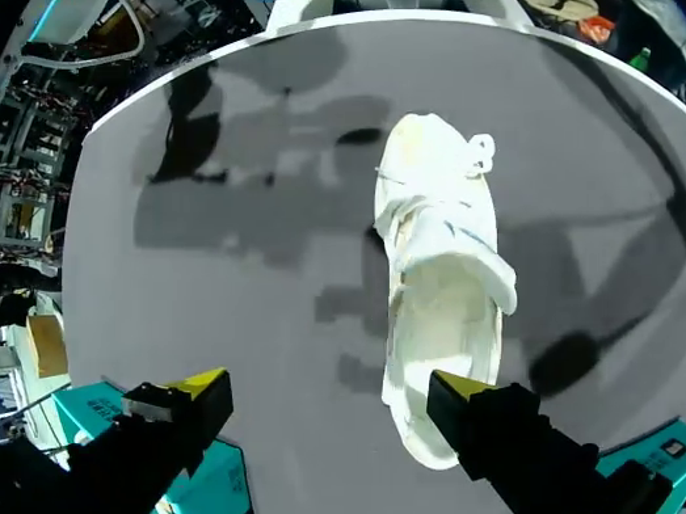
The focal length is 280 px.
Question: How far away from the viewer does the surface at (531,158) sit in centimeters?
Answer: Depth: 24.1cm.

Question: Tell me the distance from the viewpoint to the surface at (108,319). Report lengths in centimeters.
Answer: Somewhere near 36.9cm.

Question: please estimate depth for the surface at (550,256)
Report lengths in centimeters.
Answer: I'd say 22.9cm.

